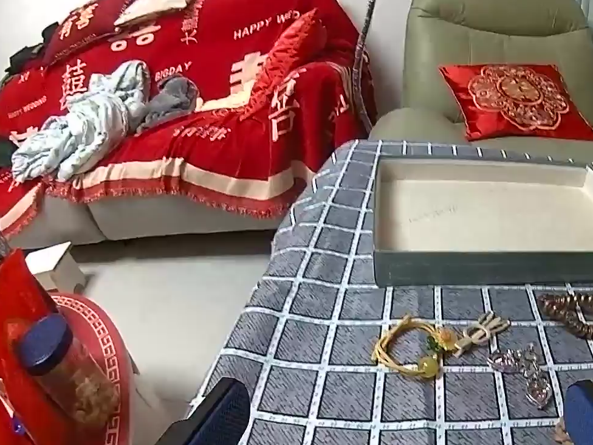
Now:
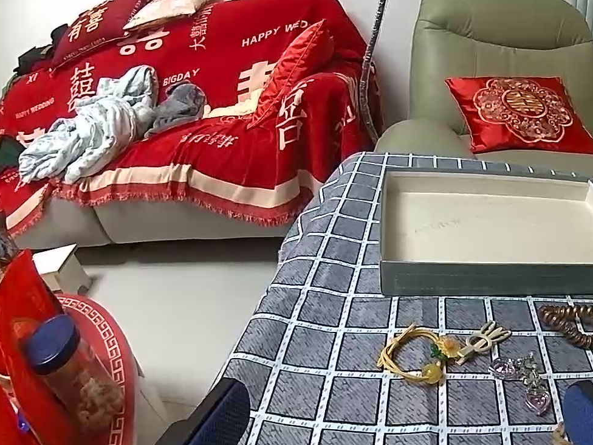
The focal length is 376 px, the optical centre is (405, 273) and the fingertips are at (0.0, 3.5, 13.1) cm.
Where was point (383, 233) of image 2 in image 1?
[377, 222]
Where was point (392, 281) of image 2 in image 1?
[386, 271]
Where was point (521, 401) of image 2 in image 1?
[521, 394]
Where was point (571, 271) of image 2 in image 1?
[570, 259]
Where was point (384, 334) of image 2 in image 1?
[379, 326]
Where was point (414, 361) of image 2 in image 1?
[410, 353]
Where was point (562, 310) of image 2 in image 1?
[562, 299]
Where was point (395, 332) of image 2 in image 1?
[390, 324]
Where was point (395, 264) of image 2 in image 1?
[389, 253]
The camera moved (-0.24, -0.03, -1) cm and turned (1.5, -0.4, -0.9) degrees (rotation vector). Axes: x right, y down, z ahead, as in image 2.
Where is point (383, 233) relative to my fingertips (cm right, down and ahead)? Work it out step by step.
Match in image 1: (377, 222)
Lens distortion: small
Corrected for the turn = (377, 222) rotated by (-1.5, 0.4, 0.9) degrees = (380, 232)
Disparity in x = 380 - 383 = -3 px, too small to triangulate
Depth by eye ~ 35.9 cm
Right of the camera = (x - centre x) * depth / focal length = (383 - 405) * 35.9 / 376 = -2.1 cm
Down from the camera = (y - centre y) * depth / focal length = (233 - 273) * 35.9 / 376 = -3.8 cm
From the fingertips = (right, down, depth) - fingertips = (-2.1, -3.8, 35.9) - (0.0, 3.5, 13.1) = (-2.1, -7.3, 22.8) cm
Between the fingers? no
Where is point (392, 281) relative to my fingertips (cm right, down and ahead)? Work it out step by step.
Match in image 1: (386, 271)
Lens distortion: small
Corrected for the turn = (386, 271) rotated by (-1.5, 0.4, 0.9) degrees = (389, 281)
Disparity in x = 389 - 392 = -3 px, too small to triangulate
Depth by eye ~ 30.8 cm
Right of the camera = (x - centre x) * depth / focal length = (392 - 405) * 30.8 / 376 = -1.1 cm
Down from the camera = (y - centre y) * depth / focal length = (281 - 273) * 30.8 / 376 = 0.7 cm
From the fingertips = (right, down, depth) - fingertips = (-1.1, 0.7, 30.8) - (0.0, 3.5, 13.1) = (-1.1, -2.8, 17.7) cm
Between the fingers? no
